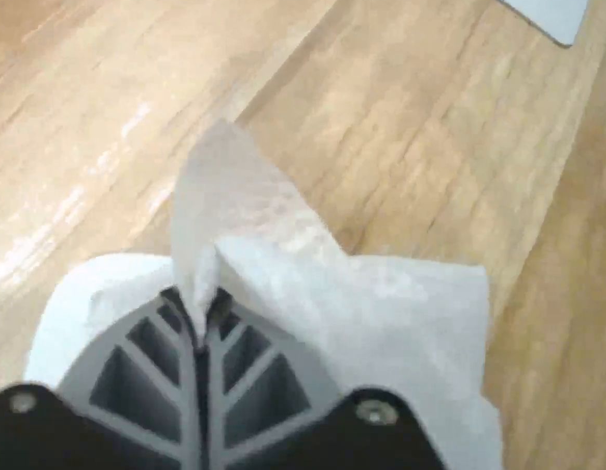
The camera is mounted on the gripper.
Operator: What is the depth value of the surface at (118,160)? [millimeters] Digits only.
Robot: 137
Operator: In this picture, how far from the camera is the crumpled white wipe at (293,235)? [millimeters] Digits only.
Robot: 134
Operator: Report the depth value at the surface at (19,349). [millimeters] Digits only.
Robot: 117
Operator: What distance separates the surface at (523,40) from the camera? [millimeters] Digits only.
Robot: 197
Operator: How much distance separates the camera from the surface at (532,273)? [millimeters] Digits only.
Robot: 169
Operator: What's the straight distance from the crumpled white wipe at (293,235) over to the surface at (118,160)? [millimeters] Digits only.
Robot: 54
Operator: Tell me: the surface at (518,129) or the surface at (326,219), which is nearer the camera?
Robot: surface at (326,219)
